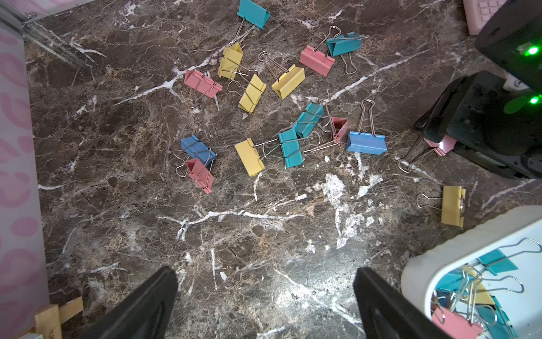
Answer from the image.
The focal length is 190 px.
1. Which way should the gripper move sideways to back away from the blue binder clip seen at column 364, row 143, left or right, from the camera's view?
left
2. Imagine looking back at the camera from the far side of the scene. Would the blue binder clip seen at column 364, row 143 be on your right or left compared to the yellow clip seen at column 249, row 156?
left
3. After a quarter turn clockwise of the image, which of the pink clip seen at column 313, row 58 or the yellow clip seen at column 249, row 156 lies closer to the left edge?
the yellow clip
